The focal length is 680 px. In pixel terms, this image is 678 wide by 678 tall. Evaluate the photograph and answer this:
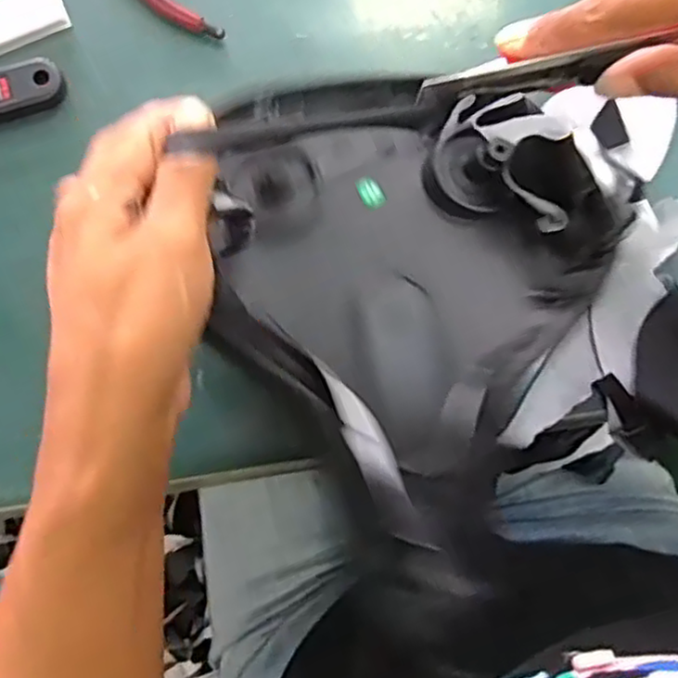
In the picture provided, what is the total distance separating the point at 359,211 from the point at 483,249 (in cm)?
5.4

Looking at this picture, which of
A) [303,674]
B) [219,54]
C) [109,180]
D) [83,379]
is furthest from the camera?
[303,674]

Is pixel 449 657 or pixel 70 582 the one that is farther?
pixel 449 657

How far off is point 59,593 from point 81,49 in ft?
0.87

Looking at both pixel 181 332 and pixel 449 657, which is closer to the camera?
pixel 181 332

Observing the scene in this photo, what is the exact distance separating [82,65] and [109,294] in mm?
203

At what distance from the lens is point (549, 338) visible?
282mm

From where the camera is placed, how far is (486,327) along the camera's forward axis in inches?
11.17

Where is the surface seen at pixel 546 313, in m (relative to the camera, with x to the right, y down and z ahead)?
(0.081, -0.012, 0.283)

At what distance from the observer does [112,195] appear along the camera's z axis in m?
0.22

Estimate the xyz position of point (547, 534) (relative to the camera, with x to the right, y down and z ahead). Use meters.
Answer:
(0.124, 0.114, 0.459)

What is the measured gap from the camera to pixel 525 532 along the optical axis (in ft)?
1.51

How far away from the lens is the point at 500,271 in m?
0.29

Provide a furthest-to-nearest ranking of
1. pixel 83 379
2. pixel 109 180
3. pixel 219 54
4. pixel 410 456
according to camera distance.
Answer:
pixel 219 54
pixel 410 456
pixel 109 180
pixel 83 379

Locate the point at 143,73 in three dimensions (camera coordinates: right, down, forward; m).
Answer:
(-0.104, -0.141, 0.337)

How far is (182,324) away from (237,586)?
33.4cm

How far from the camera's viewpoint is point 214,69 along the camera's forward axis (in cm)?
33.9

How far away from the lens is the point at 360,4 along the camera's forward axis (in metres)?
0.34

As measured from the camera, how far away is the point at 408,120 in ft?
0.96

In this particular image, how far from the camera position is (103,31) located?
334mm

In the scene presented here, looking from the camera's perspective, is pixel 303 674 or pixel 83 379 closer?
pixel 83 379

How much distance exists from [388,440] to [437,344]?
4.3 centimetres

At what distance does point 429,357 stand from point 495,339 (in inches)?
1.05
